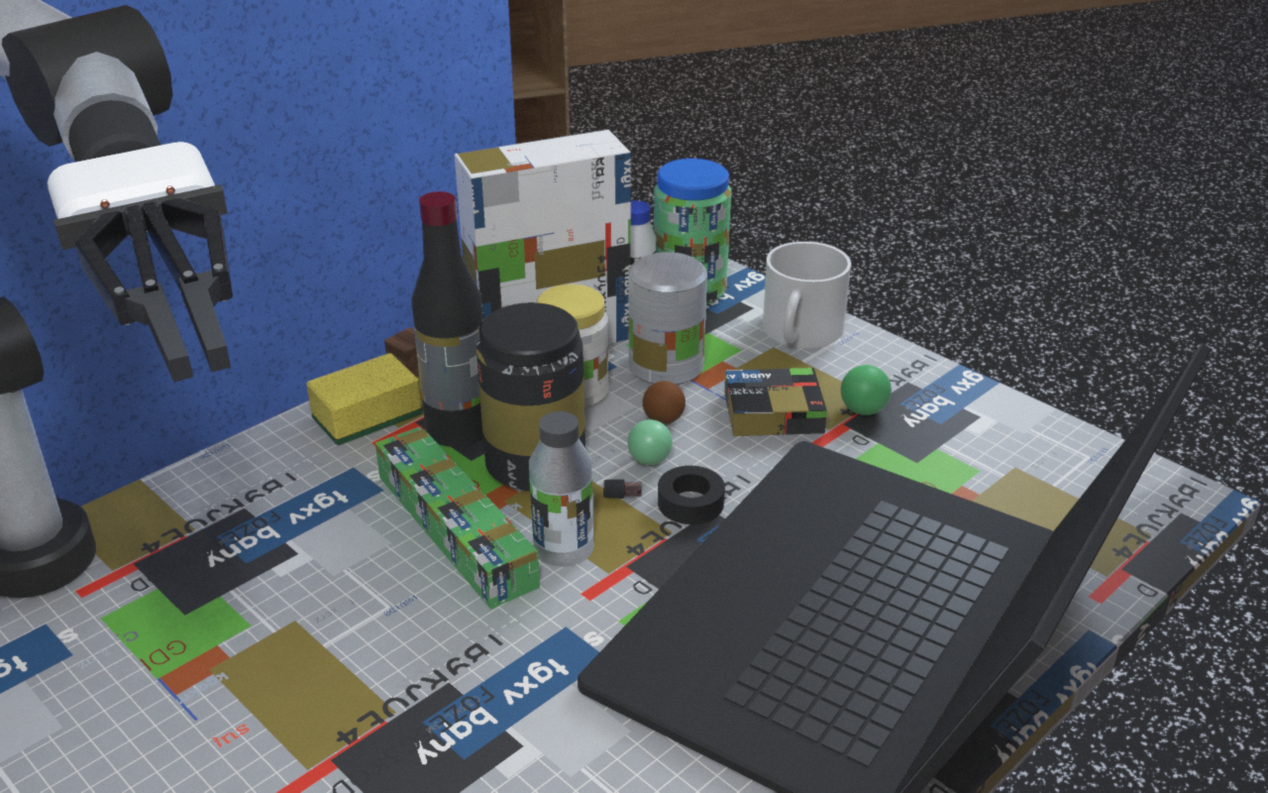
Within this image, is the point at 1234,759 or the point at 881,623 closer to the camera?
the point at 881,623

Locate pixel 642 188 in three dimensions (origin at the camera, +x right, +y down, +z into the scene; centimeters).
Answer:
(2.2, -55.0, 350.6)

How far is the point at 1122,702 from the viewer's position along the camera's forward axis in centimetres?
201.3

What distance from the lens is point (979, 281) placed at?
3.09m

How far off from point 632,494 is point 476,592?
170 millimetres

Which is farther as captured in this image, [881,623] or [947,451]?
[947,451]

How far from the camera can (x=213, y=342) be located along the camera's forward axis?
0.63 meters

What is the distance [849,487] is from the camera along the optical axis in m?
1.13

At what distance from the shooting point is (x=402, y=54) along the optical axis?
1.53m

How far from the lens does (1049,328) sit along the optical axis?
9.571ft

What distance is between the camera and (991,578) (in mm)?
1032

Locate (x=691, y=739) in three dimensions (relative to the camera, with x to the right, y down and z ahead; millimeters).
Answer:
(39, 233, 899)

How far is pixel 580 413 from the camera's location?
3.685 feet

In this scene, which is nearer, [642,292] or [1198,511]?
[1198,511]

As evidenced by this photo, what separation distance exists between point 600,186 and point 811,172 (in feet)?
8.01

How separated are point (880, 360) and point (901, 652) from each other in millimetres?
418

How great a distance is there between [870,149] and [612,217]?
2.60 metres
